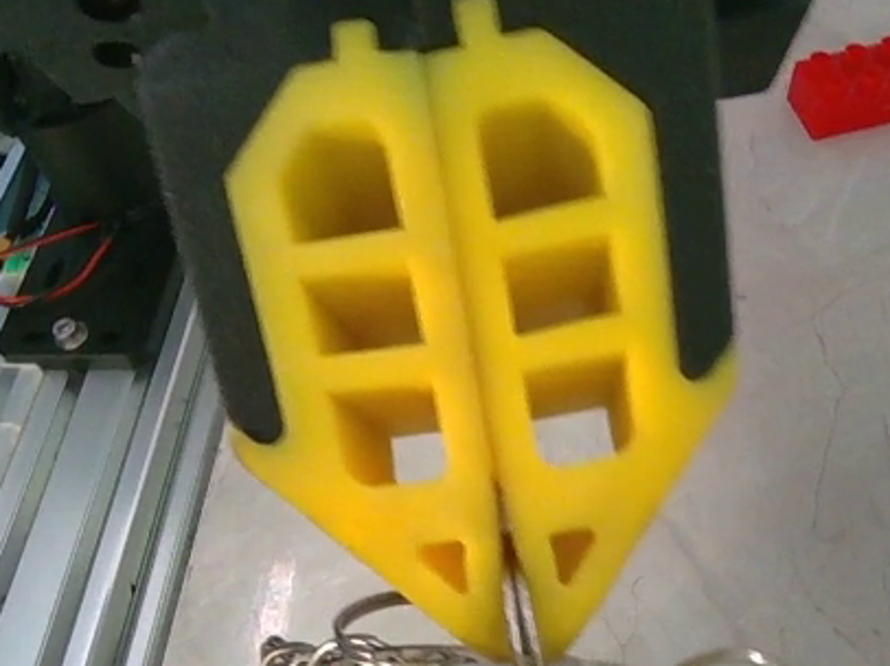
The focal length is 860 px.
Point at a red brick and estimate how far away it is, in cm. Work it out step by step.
Pixel: (873, 86)
Endpoints: (866, 44), (884, 125)
Apparent span = √((884 - 866)² + (125 - 44)²) = 83 px
True span ≈ 3.6 cm
Depth = focal length · true span / apparent span = 860 · 3.6 / 83 = 37.3 cm
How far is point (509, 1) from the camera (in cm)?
7.7
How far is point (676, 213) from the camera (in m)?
0.081
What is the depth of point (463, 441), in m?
0.086
